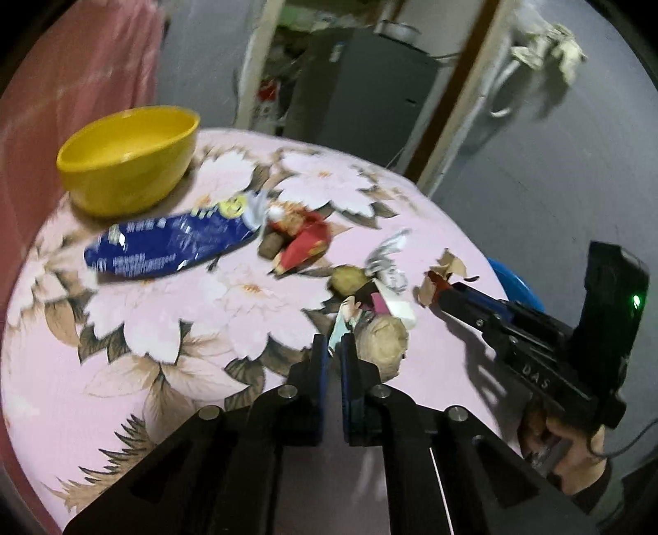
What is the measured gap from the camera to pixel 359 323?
5.37 inches

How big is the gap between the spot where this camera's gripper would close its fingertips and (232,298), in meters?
0.065

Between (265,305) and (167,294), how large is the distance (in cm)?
6.2

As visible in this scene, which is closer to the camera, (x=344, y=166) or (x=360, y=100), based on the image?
(x=344, y=166)

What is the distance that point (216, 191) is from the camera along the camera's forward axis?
198mm

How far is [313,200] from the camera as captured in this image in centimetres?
22.1

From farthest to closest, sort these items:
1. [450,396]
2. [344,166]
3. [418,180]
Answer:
[418,180], [344,166], [450,396]

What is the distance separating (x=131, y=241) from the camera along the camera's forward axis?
12.2cm

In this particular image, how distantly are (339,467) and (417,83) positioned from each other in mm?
1311

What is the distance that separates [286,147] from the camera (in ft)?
0.837

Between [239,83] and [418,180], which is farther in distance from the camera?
[418,180]

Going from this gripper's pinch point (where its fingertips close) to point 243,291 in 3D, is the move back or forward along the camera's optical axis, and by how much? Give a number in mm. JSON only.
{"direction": "forward", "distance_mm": 22}

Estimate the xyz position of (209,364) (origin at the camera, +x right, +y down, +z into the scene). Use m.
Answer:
(-0.059, 0.042, 0.108)

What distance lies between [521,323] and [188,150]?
308 millimetres

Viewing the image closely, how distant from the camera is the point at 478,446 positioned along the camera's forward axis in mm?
52

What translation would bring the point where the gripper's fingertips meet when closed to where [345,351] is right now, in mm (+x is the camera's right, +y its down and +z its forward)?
(7, -2, -23)

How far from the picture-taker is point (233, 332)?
127 millimetres

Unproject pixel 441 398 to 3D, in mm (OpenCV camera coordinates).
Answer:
(68, 74, 132)

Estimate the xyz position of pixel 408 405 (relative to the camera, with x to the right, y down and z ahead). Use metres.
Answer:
(0.024, 0.040, 0.069)

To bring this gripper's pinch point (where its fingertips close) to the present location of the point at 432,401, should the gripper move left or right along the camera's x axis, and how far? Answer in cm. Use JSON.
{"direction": "right", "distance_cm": 6.1}

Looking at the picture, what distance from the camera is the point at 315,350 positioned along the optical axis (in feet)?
0.348

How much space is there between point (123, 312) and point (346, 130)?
1.108 meters

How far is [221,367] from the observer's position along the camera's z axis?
0.357 ft

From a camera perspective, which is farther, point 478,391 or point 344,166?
point 344,166

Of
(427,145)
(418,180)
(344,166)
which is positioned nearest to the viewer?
(344,166)

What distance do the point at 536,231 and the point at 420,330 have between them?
2.548ft

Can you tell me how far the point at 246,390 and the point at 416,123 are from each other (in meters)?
1.331
